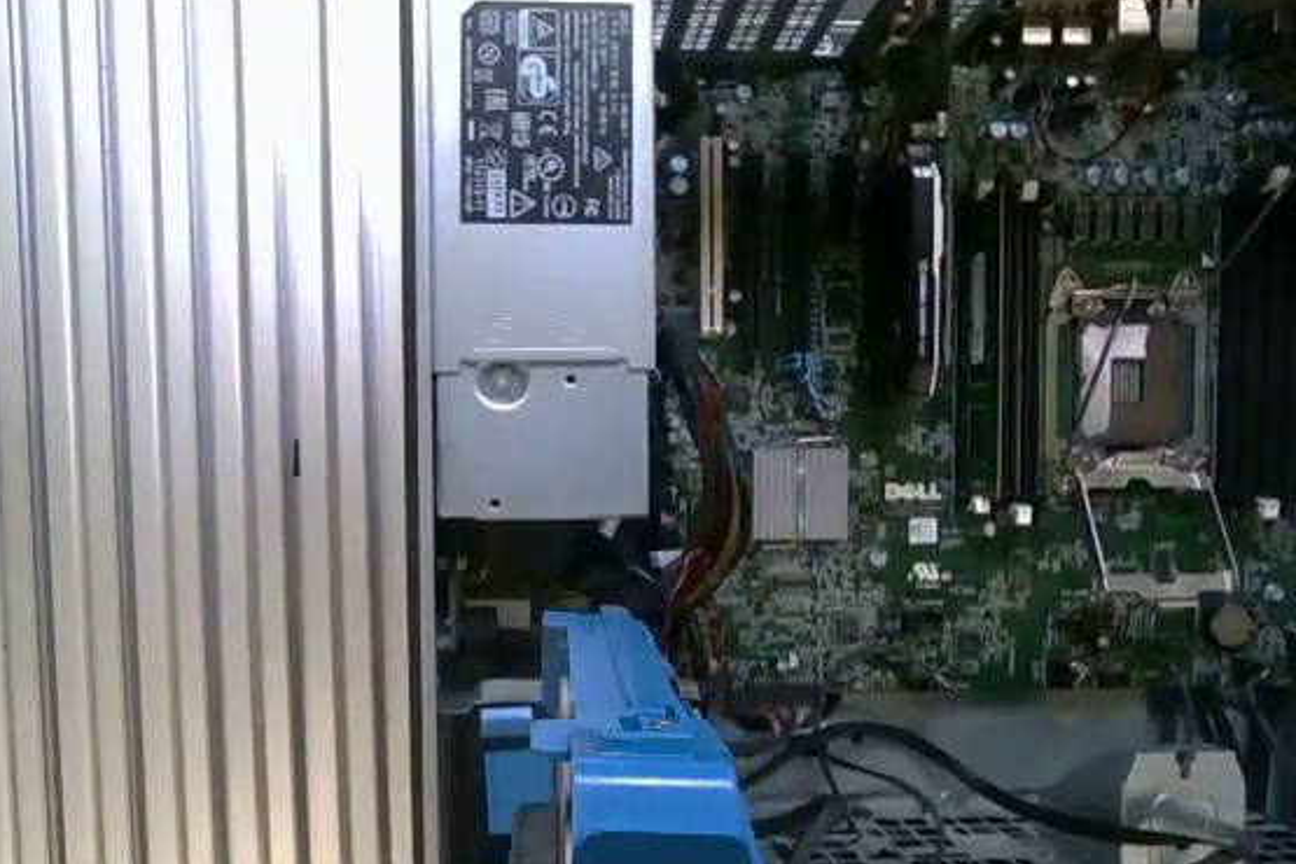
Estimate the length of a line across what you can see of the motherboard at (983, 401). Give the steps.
Real size ~ 29.5 cm
Edge pixels: (971, 51), (993, 688)
Apparent size = sqrt((993 - 971)**2 + (688 - 51)**2) = 637 px
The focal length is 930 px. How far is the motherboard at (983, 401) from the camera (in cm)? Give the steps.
Depth = focal length * real size / apparent size = 930 * 29.5 / 637 = 43.1 cm
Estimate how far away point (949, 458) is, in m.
0.43
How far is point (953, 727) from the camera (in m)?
0.45
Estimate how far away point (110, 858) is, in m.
0.45
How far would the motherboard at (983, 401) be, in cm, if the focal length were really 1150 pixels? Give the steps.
Depth = focal length * real size / apparent size = 1150 * 29.5 / 637 = 53.3 cm
